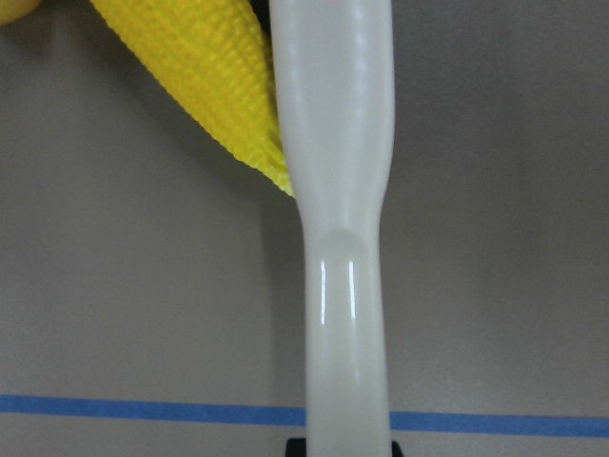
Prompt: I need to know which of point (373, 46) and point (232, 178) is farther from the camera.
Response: Point (232, 178).

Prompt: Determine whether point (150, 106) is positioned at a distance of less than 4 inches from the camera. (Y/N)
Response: N.

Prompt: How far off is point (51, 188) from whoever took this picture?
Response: 8.4 inches.

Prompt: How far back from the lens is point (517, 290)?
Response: 8.0 inches.

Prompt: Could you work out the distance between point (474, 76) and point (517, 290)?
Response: 3.9 inches.

